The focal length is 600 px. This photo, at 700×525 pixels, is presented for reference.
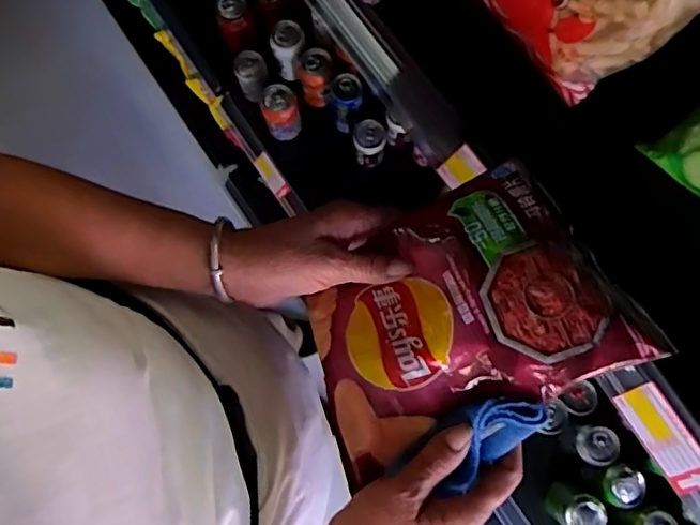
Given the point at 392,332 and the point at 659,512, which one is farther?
the point at 659,512

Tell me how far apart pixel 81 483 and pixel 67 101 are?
1673 mm

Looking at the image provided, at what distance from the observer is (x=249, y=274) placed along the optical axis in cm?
39.4

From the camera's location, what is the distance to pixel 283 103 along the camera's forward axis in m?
1.01

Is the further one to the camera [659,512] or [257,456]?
[659,512]

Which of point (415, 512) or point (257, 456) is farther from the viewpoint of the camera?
point (257, 456)

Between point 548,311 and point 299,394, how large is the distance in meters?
0.21

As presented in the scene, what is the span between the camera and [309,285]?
1.323ft

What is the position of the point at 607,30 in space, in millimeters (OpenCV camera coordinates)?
(205, -184, 478)

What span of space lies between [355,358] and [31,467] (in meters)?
0.21

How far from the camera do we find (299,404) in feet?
1.54

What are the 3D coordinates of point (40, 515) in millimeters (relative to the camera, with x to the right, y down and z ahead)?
(-121, 99, 235)

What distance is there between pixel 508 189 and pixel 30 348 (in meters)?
0.30

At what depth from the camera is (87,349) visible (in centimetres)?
28.6

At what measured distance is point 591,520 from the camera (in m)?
0.89

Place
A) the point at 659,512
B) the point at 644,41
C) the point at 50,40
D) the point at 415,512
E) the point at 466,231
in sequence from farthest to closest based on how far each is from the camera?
1. the point at 50,40
2. the point at 659,512
3. the point at 644,41
4. the point at 466,231
5. the point at 415,512

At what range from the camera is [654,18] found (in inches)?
17.87

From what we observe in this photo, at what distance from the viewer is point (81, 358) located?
10.92 inches

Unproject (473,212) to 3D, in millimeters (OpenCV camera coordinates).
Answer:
(83, -33, 401)

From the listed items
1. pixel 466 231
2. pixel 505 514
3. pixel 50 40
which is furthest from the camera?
pixel 50 40

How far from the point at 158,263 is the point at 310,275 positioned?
0.332 feet

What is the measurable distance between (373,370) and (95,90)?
5.084ft

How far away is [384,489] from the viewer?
1.190 ft
